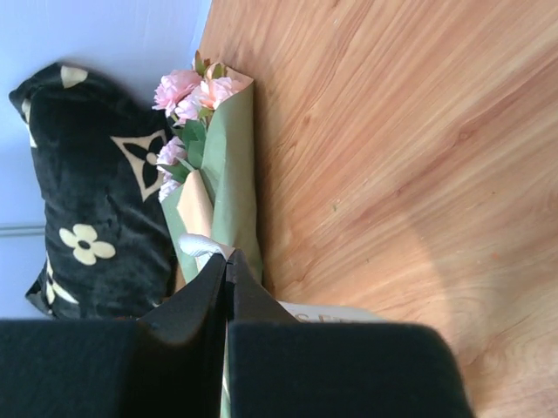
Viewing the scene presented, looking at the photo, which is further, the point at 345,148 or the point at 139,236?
the point at 139,236

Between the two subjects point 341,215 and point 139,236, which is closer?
point 341,215

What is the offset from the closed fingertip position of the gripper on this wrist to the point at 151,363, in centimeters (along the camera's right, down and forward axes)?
(0.6, -0.3, -11.0)

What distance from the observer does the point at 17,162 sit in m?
0.788

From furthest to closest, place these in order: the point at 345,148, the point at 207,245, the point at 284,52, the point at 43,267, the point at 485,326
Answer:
the point at 43,267 → the point at 284,52 → the point at 345,148 → the point at 485,326 → the point at 207,245

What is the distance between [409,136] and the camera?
243 millimetres

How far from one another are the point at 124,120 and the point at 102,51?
0.412 ft

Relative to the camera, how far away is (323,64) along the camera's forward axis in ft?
1.047

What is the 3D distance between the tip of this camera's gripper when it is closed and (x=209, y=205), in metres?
0.305

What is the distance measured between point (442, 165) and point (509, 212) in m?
0.045

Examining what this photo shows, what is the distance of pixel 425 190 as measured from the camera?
0.235m

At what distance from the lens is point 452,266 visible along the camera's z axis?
0.220 m

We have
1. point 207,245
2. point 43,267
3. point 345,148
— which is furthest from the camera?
point 43,267

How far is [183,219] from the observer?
0.501 meters

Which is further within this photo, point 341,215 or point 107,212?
point 107,212

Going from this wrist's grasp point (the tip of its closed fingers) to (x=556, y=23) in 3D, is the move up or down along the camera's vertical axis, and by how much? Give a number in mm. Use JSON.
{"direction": "up", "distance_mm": 99}

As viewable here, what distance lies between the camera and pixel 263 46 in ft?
1.366

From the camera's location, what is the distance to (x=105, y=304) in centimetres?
81.3

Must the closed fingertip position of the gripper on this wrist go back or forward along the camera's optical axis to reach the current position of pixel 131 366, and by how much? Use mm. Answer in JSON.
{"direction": "back", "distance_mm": 116}

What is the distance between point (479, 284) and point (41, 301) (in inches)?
39.23

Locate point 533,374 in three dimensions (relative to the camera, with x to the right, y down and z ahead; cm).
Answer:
(11.7, 7.7, 18.4)

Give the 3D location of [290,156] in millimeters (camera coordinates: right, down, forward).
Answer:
(11, -52, 373)

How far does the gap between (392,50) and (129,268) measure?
0.697 m

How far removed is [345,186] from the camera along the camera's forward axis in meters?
0.300

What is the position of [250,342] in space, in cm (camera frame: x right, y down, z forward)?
(-0.2, 1.1, 3.2)

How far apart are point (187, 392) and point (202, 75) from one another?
1.578 feet

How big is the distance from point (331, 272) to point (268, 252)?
0.118 meters
